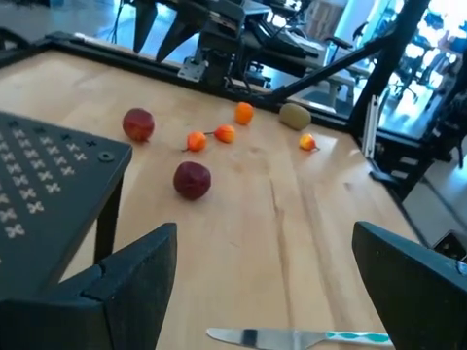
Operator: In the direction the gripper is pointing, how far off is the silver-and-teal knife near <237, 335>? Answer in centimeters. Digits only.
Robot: 10.8
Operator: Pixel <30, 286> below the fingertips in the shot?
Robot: yes
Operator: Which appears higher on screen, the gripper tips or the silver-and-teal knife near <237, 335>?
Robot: the gripper tips
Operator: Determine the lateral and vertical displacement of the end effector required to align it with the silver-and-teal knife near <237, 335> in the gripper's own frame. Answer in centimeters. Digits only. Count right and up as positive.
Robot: (-0.8, -16.1)
